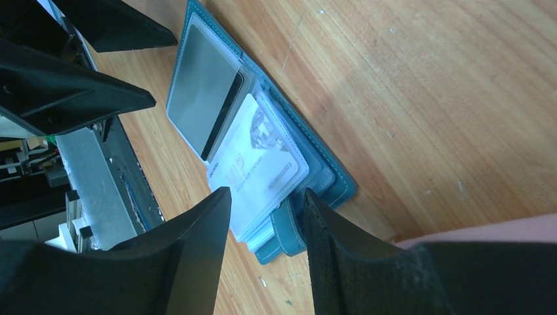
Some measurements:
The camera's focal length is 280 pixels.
(1) Could you estimate how far the pale credit card is from the camera? Roughly is fine.
Solution: 167 millimetres
(2) I need to line up with the pale credit card. How far sideways? Roughly is fine.
Solution: 7 millimetres to the left
